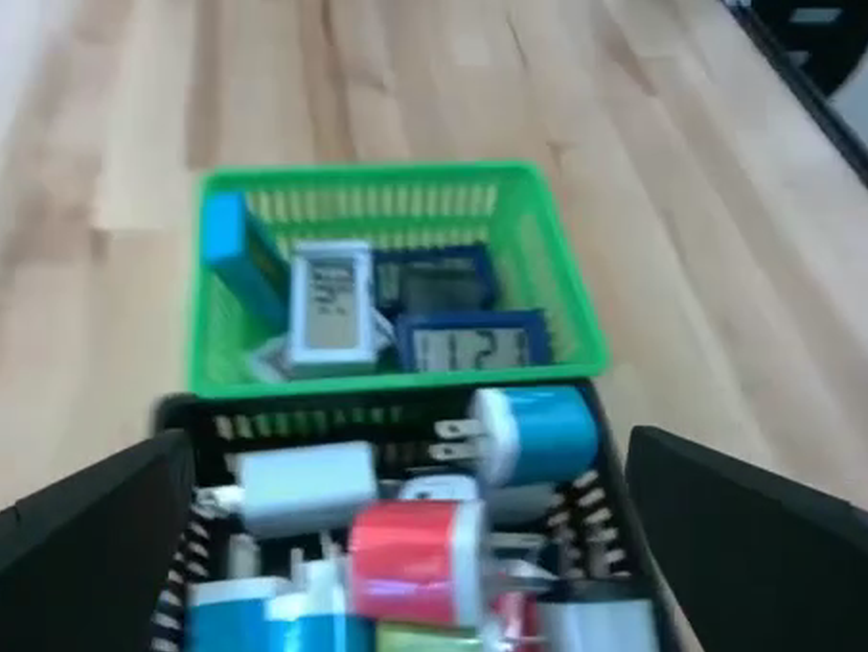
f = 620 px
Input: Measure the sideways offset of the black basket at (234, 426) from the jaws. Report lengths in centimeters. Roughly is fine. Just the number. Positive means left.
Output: 5
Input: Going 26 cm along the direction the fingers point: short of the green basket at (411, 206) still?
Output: No.
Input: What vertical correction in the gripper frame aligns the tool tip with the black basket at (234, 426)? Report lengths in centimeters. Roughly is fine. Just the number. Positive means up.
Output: -5
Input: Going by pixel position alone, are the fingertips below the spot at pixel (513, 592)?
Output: No.
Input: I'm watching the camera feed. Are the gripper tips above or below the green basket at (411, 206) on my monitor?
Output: Below.
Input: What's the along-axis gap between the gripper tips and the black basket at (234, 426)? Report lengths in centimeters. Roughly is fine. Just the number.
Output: 10
